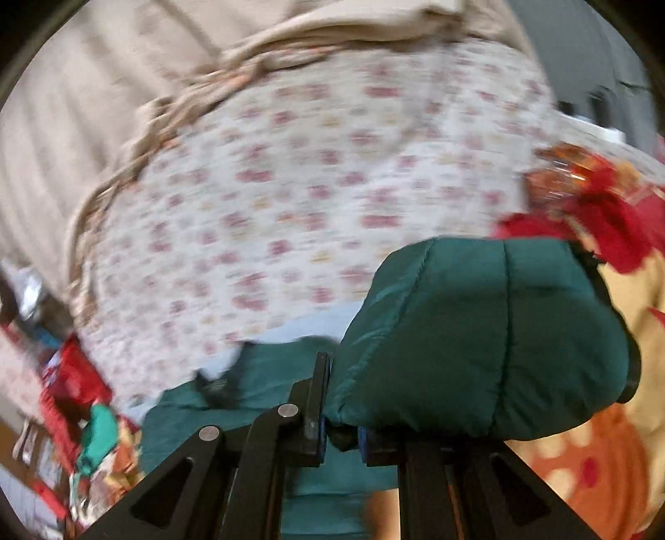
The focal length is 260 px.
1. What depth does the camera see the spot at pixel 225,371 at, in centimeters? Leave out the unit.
37.5
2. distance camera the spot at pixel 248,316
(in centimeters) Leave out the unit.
42.1
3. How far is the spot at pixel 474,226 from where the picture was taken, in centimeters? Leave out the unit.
32.8
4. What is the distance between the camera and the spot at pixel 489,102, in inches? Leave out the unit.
11.0
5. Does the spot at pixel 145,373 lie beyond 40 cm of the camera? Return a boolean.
true
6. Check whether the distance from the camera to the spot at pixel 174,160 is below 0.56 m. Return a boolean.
true
